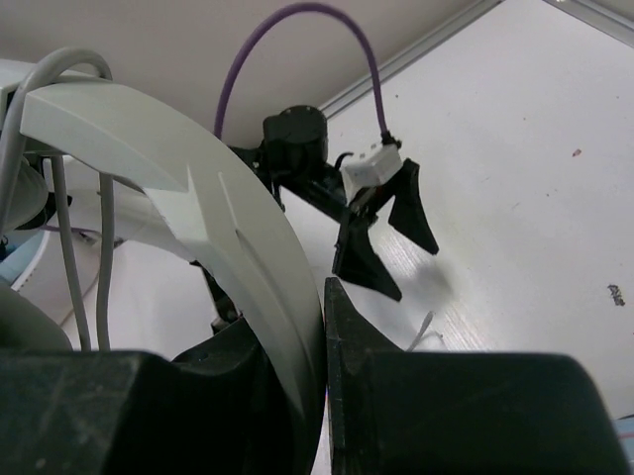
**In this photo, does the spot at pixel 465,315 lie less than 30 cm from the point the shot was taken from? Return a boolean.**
false

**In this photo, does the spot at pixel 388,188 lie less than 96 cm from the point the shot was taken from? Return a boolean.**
true

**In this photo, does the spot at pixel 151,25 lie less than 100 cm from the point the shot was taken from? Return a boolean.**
true

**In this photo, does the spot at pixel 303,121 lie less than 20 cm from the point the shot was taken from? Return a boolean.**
false

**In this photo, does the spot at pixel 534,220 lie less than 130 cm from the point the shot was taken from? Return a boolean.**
true

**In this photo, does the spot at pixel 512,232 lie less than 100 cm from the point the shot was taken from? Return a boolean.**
true

